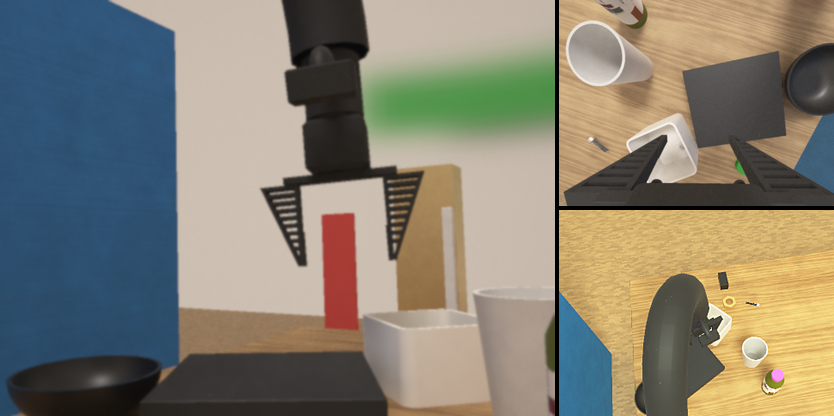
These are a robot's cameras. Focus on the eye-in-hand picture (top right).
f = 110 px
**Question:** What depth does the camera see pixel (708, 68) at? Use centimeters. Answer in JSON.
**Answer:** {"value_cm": 18.3}

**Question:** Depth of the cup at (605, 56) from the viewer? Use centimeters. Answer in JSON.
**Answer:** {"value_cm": 16.8}

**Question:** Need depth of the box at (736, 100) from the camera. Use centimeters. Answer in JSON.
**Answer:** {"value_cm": 18.7}

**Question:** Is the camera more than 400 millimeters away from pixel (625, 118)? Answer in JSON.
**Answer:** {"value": false}

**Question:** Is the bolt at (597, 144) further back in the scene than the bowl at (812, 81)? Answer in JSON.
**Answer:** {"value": true}

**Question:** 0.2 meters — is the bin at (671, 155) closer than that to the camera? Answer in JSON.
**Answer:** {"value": false}

